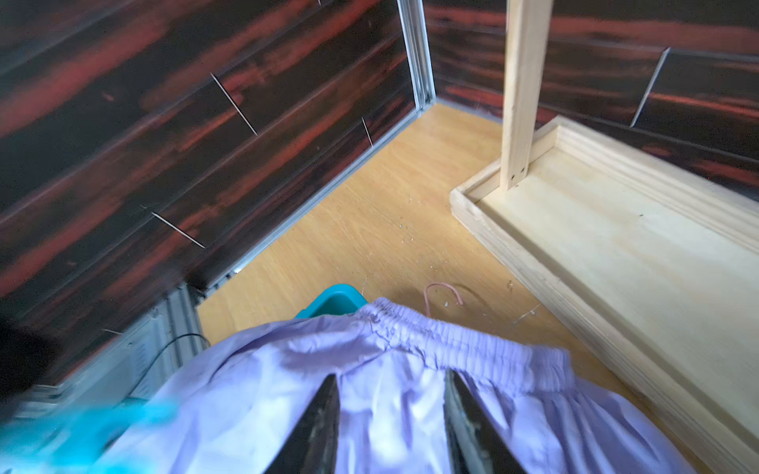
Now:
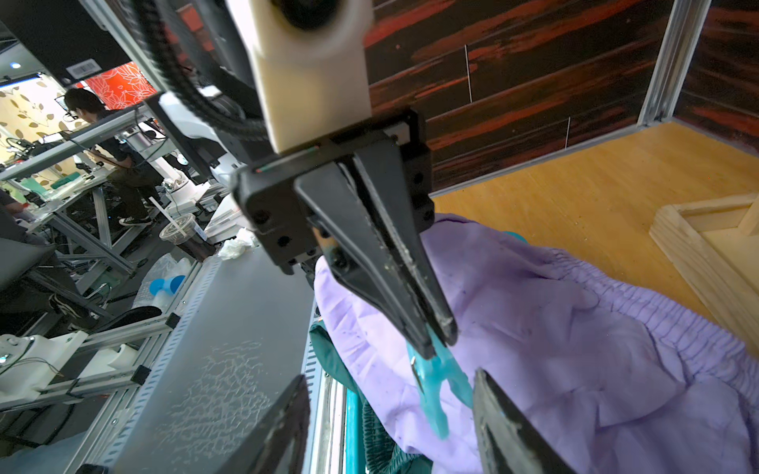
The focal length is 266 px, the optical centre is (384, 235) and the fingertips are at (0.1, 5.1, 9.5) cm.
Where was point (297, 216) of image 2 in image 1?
out of view
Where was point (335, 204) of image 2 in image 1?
out of view
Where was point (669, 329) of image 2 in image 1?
[483, 365]
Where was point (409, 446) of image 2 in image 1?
out of view
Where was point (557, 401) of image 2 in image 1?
out of view
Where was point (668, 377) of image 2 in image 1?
[496, 428]
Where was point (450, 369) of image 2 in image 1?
out of view
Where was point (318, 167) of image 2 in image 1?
out of view
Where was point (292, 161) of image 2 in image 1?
out of view
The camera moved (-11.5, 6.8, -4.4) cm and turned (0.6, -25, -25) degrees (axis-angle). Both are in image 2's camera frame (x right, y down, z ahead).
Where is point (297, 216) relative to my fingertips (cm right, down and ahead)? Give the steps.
In image 1: out of view, so can't triangulate
Estimated depth ≈ 12.7 cm
Right of the camera = (x − centre x) × depth / focal length = (297 − 384) × 12.7 / 266 = -4.2 cm
Down from the camera = (y − centre y) × depth / focal length = (216 − 235) × 12.7 / 266 = -0.9 cm
From the fingertips = (right, down, depth) − fingertips = (-4.2, -0.9, 12.7) − (0.1, 5.1, 9.5) = (-4.3, -6.0, 3.2) cm
Between the fingers? no
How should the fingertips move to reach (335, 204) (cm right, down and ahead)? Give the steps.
In image 1: out of view, so can't triangulate
Estimated depth ≈ 10.4 cm
Right of the camera = (x − centre x) × depth / focal length = (335 − 384) × 10.4 / 266 = -1.9 cm
Down from the camera = (y − centre y) × depth / focal length = (204 − 235) × 10.4 / 266 = -1.2 cm
From the fingertips = (right, down, depth) − fingertips = (-1.9, -1.2, 10.4) − (0.1, 5.1, 9.5) = (-2.0, -6.3, 0.9) cm
Between the fingers? no
